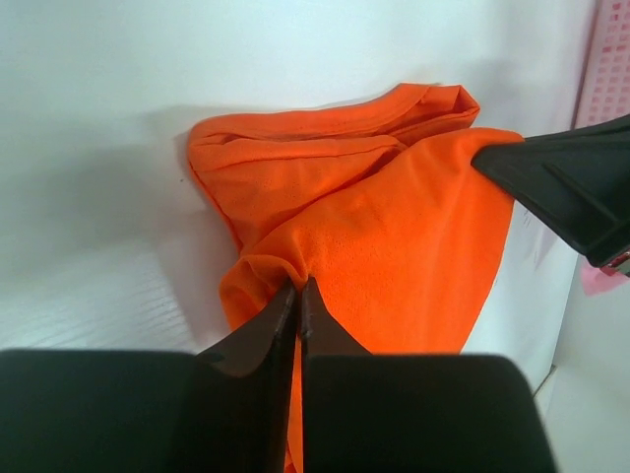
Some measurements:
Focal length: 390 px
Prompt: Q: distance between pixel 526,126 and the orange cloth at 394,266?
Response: 29.0 centimetres.

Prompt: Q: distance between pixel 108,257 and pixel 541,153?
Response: 21.6 centimetres.

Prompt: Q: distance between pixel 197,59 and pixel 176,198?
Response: 5.5 centimetres.

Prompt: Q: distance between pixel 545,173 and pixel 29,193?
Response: 23.7 centimetres.

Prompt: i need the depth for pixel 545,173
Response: 21.1 centimetres.

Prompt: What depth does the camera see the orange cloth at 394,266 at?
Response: 18.2 centimetres.

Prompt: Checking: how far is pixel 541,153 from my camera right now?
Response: 20.7 centimetres.

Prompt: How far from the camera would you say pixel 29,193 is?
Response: 12.4 centimetres.

